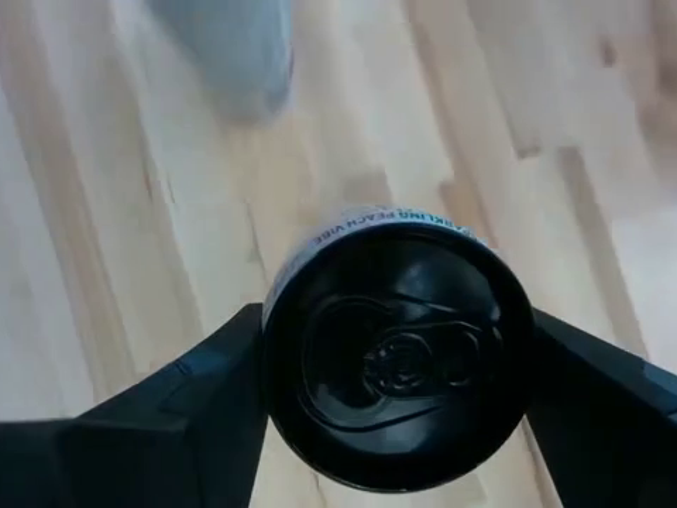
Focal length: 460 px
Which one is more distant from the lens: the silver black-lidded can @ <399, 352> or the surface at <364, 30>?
surface at <364, 30>
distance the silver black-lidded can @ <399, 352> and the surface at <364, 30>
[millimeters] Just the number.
262
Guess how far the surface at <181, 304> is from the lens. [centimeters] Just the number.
28.3
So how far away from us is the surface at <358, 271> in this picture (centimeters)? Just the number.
8.5
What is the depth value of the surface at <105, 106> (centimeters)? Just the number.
28.7
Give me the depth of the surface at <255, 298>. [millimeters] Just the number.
284
